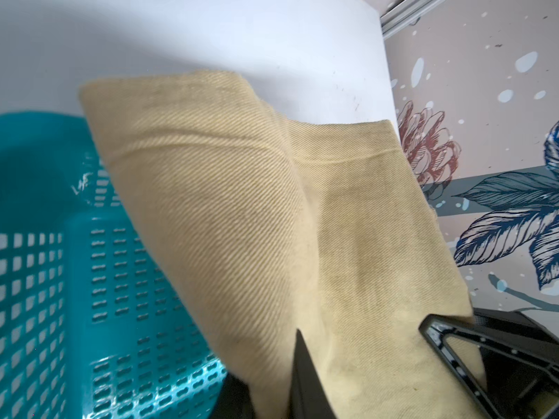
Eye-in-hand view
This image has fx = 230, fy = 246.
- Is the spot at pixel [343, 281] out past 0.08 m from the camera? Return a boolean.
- True
